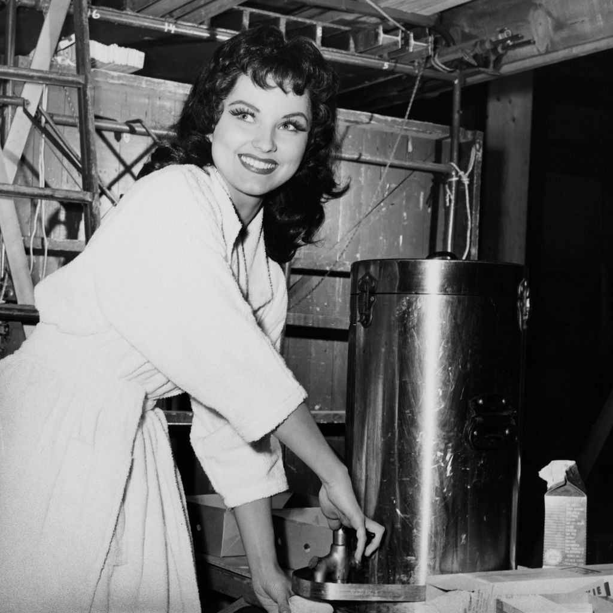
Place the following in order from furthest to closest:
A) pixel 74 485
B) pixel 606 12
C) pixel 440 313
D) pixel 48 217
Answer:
pixel 48 217 → pixel 606 12 → pixel 440 313 → pixel 74 485

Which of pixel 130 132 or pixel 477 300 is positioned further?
pixel 130 132

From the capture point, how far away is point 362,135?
4762 millimetres

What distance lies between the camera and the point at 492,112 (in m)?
5.23

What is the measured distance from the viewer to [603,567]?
2.14m

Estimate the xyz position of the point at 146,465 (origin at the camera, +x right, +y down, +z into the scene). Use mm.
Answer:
(-316, 314, 1815)

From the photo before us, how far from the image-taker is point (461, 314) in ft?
6.85

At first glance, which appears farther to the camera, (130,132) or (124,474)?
(130,132)

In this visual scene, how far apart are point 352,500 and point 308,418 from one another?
7.8 inches

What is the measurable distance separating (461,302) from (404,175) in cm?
289

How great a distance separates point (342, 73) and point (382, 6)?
83cm

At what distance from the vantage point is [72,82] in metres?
3.28

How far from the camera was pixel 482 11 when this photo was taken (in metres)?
3.74

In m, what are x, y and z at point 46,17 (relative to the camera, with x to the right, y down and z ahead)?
(-1.00, -1.12, 3.55)

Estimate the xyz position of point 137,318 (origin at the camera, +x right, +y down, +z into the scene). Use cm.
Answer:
(-30, 2, 161)

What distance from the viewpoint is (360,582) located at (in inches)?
82.7

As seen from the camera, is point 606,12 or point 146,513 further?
point 606,12

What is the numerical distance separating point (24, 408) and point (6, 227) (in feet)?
6.68

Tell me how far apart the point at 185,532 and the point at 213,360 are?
0.47 metres

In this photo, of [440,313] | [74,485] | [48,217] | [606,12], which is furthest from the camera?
[48,217]

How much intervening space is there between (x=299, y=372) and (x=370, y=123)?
133 centimetres

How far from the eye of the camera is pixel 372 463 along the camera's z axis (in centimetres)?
217

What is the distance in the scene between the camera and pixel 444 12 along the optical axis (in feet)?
12.7
